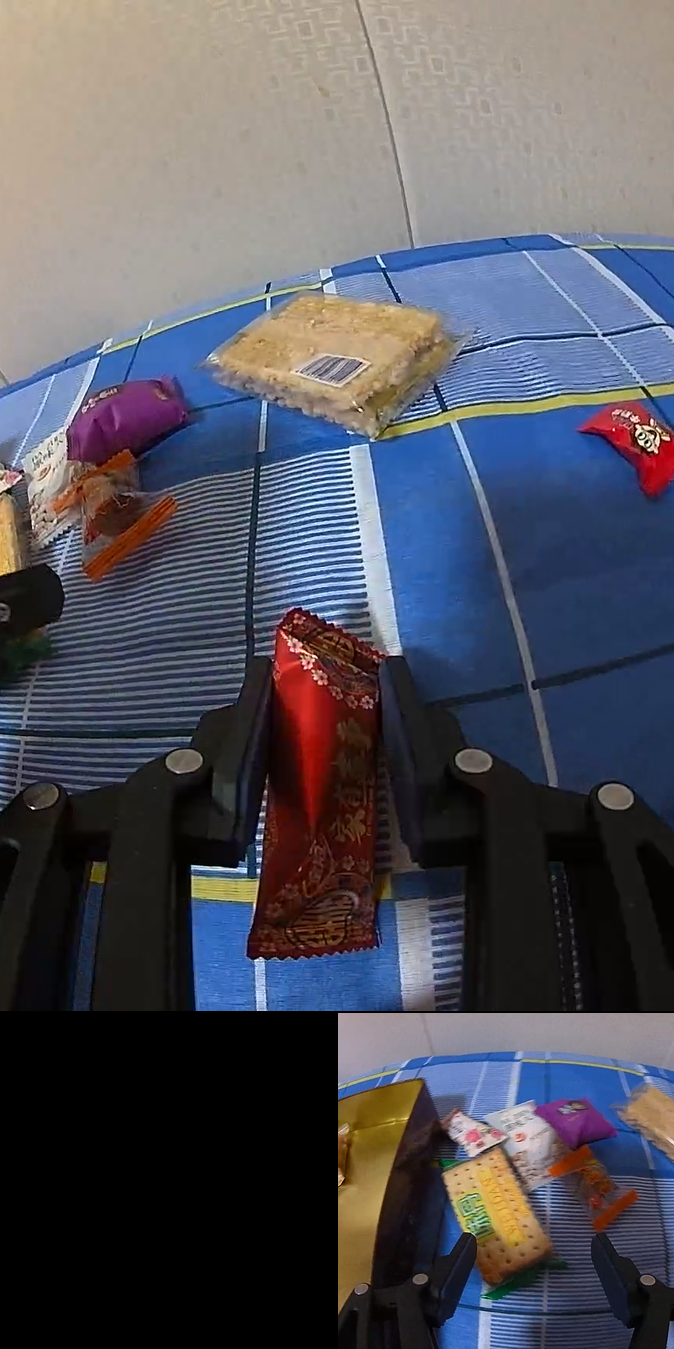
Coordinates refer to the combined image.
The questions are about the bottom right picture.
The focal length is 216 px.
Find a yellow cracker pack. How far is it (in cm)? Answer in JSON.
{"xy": [496, 1214], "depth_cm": 13.7}
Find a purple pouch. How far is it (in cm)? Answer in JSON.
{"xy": [575, 1121], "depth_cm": 16.2}
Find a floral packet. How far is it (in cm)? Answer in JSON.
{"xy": [474, 1135], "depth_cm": 16.5}
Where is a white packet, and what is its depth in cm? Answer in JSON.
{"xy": [528, 1141], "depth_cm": 17.3}
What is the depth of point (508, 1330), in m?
0.116
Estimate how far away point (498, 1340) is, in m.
0.112
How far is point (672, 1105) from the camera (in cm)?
19.3
